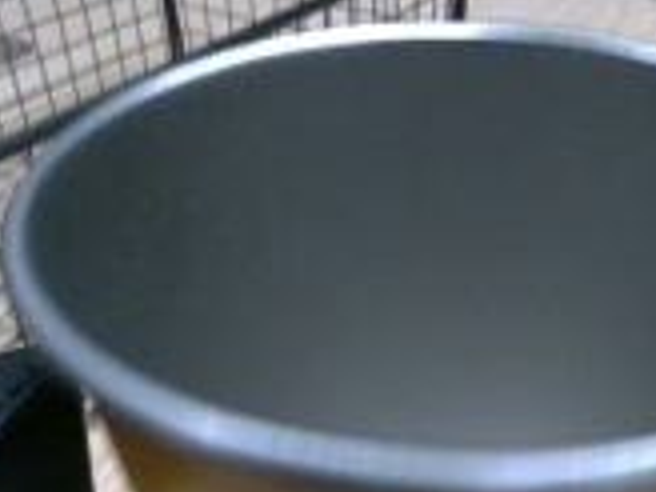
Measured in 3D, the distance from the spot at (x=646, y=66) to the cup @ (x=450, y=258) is 39 mm.
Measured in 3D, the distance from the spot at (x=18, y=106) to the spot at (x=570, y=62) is 340 mm.
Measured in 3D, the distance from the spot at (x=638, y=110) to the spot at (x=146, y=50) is 381 mm.
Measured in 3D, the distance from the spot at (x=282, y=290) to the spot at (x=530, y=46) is 48 mm.
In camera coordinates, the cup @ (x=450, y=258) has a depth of 130 mm.
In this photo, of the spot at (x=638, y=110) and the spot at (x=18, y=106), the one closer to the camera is the spot at (x=638, y=110).
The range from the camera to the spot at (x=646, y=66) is 111 mm.
